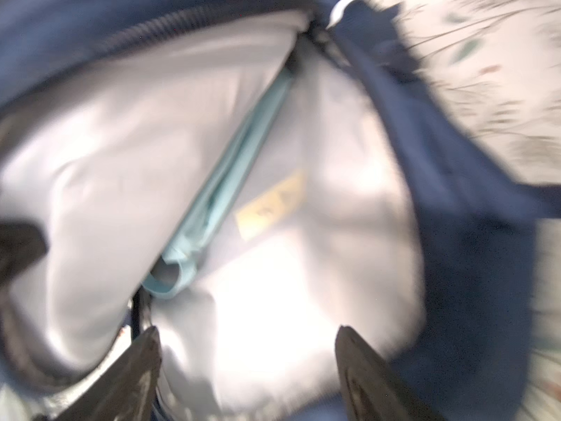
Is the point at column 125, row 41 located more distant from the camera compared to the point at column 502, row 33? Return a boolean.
False

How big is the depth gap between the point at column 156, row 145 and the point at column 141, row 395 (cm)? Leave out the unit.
3.6

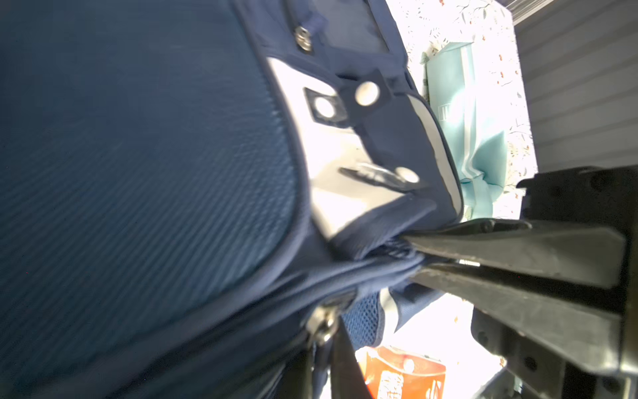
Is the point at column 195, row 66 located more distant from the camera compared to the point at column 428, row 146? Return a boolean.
False

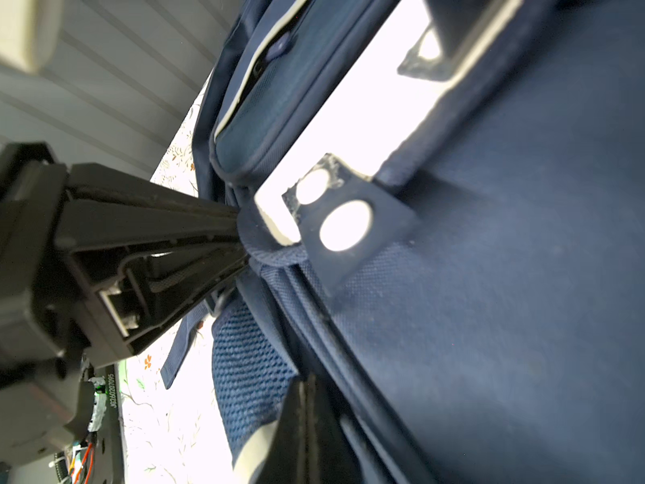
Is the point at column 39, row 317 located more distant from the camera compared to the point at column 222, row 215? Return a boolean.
False

